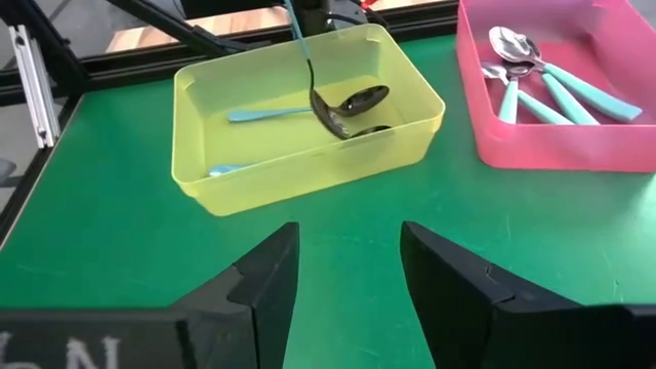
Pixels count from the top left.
The gap from the gripper tips to the blue-handled spoon at 310,72 is around 34.6 cm.
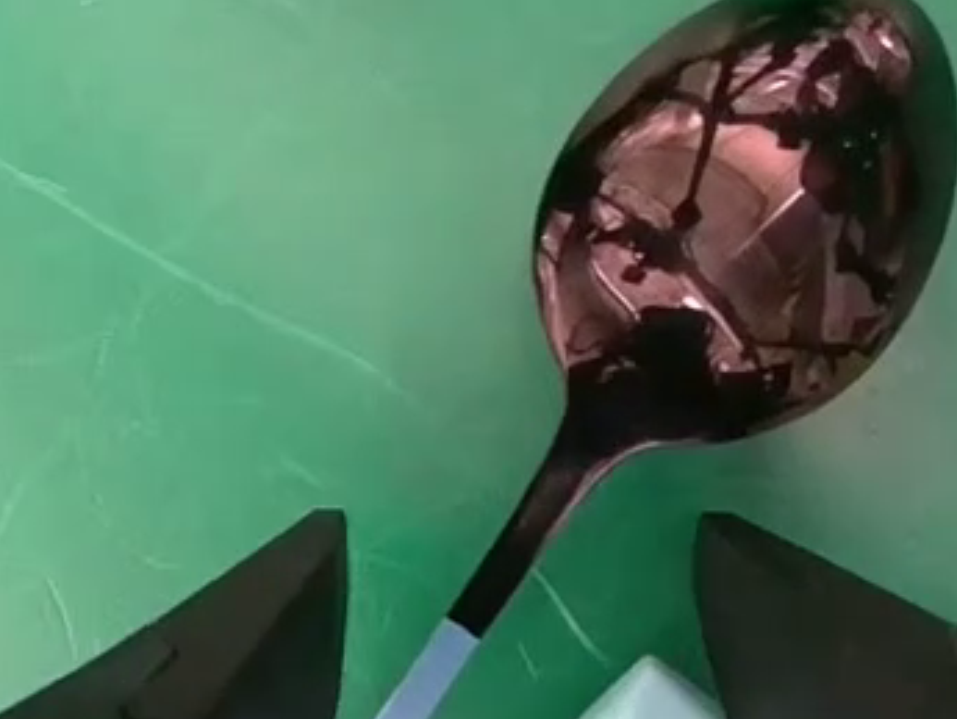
The gap from the gripper tips to the light-blue-handled spoon at 753,162 is around 5.1 cm.
